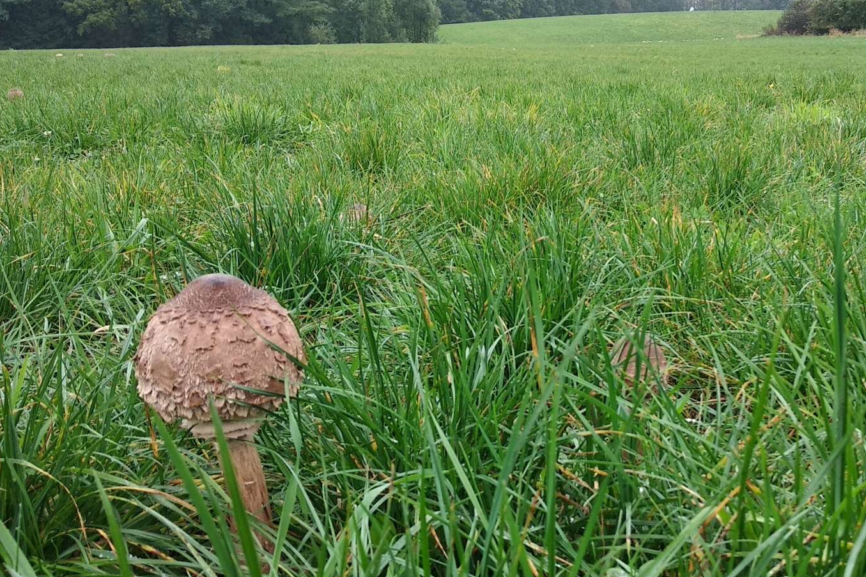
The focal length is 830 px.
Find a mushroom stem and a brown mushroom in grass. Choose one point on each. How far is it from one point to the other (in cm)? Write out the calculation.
Mushroom stem: at (250, 483), depth ≈ 43.3 cm
Brown mushroom in grass: at (222, 369), depth ≈ 42.6 cm
Offset across the image ≈ 6.2 cm
Depth offset = 43.3 − 42.6 = 0.7 cm
Straight-line distance = √(offset across the image² + depth offset²) = √(6.2² + 0.7²) = 6.2 cm
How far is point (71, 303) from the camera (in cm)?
50.1
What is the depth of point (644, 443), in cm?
43.7
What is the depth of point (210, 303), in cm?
42.8
